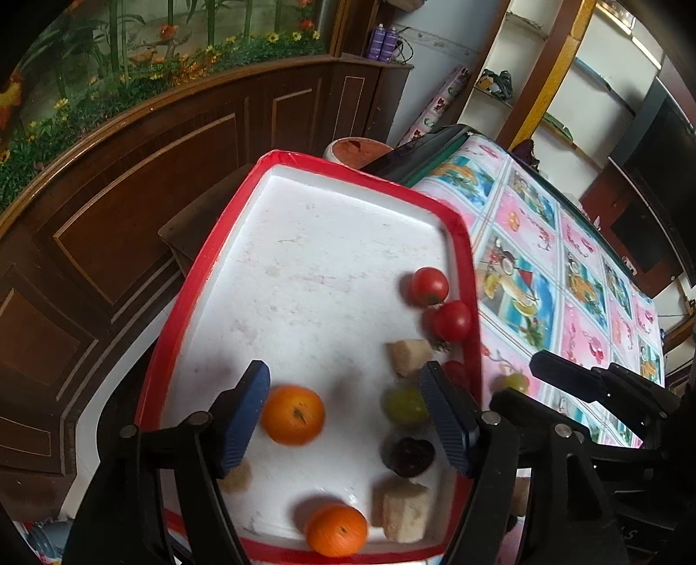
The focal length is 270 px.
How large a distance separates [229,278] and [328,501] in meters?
0.162

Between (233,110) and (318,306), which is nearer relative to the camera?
(318,306)

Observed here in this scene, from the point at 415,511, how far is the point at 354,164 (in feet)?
2.536

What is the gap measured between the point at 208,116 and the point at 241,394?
2.752 feet

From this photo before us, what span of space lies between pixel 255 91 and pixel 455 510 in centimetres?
104.9

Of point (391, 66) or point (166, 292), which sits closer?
point (166, 292)

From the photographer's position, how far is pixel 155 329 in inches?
32.85

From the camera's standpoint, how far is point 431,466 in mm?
148

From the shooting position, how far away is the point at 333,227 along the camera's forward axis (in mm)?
223

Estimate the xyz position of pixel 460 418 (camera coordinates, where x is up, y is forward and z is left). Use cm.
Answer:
(-4.0, 7.3, -3.7)

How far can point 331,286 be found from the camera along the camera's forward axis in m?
0.196

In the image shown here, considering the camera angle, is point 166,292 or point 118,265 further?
point 166,292

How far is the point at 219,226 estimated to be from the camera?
16.4 cm

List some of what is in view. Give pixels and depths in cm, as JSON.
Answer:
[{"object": "red-rimmed tray", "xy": [182, 313], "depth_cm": 13.8}, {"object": "orange", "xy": [293, 415], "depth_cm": 12.1}, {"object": "green grape", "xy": [404, 405], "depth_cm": 14.8}, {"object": "dark fruit", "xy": [409, 456], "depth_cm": 13.3}]

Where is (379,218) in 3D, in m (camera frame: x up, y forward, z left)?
(0.071, 0.244, -0.032)

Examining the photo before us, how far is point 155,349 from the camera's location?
0.116m

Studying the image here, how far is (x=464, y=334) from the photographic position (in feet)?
0.594

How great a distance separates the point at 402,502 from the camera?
11.4cm
